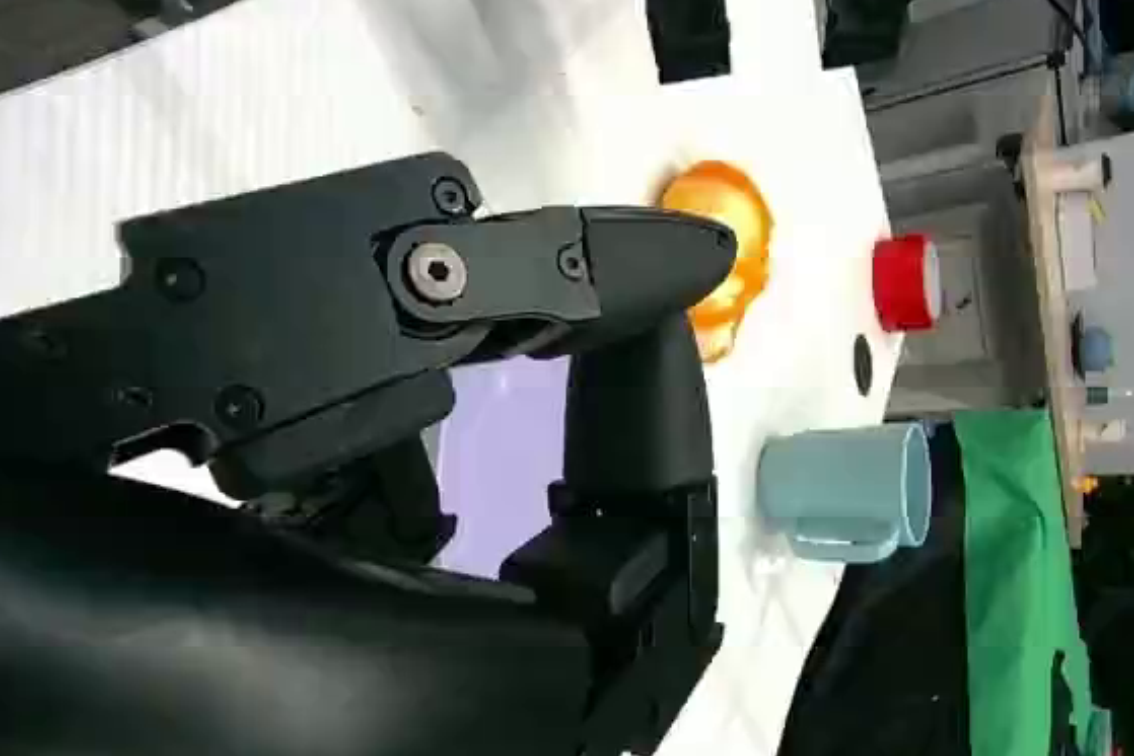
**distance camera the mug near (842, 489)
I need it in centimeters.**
48.1cm

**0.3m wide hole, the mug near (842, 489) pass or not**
yes

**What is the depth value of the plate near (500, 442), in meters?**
0.307m

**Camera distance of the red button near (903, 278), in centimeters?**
76.0cm

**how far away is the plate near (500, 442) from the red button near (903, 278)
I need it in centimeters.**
58.5cm

